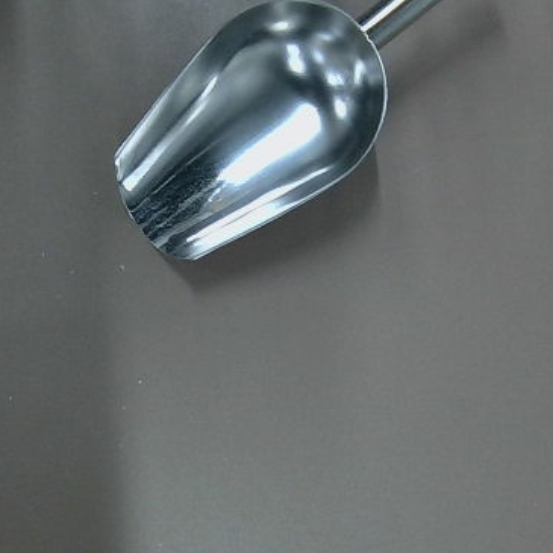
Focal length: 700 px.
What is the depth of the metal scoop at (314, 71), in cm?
35.2
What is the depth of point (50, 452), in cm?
37.6
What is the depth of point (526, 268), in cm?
37.5
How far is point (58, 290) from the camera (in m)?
0.380
